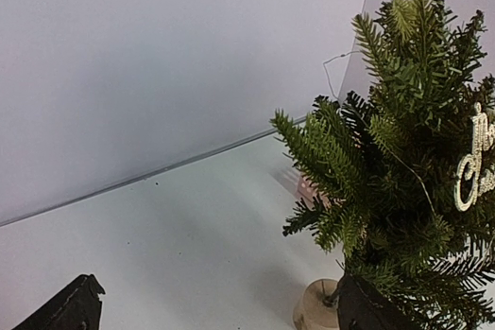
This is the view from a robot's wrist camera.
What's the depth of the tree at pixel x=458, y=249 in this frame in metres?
0.168 meters
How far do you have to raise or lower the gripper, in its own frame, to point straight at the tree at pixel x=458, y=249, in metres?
0.058 meters down
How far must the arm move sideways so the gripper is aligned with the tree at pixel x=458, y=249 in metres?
0.161 meters to the right
